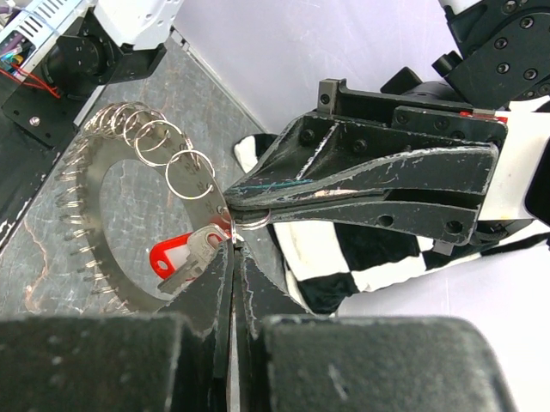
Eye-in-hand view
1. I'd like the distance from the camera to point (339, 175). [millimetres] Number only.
177
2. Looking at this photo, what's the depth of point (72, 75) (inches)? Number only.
16.2
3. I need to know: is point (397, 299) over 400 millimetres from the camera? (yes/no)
yes
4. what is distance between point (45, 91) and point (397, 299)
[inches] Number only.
31.7
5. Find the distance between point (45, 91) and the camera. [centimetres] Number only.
42.6
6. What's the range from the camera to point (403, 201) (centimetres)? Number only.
18.7
